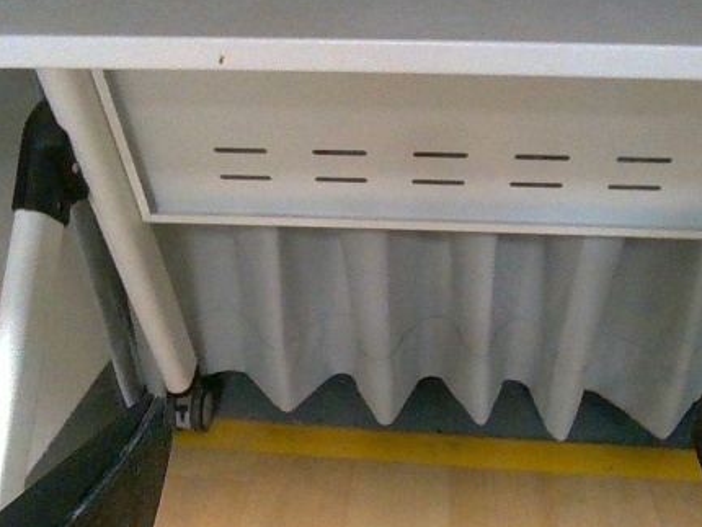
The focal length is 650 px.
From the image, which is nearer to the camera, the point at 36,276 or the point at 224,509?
the point at 36,276

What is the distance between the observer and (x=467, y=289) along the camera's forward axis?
0.73 metres

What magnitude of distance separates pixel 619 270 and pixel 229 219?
17.00 inches

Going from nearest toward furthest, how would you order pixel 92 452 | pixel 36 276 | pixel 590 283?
pixel 92 452, pixel 36 276, pixel 590 283

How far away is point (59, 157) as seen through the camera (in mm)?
552

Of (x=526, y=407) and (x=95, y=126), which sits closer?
(x=95, y=126)

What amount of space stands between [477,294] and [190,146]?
0.34 metres

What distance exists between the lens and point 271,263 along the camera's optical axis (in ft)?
2.35

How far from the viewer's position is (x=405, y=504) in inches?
28.50

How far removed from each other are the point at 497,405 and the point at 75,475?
78.3 cm

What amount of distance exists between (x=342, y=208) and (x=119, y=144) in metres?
0.22

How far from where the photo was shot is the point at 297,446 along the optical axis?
0.78 meters

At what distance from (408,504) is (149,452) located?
684 millimetres

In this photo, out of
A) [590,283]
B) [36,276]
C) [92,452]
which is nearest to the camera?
[92,452]

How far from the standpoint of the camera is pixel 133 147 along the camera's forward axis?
640 millimetres

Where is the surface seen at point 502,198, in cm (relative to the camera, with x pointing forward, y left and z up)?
(64.9, -15.1, 6.5)

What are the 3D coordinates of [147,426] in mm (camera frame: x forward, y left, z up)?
(92, 28, -23)

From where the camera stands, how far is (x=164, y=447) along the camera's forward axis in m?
0.10

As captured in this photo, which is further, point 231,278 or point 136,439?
point 231,278

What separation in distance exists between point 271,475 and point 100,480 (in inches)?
27.97

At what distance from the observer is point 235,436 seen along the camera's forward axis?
2.573ft

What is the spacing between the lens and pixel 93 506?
77 millimetres

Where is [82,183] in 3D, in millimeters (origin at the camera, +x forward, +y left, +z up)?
(591, 242, 72)
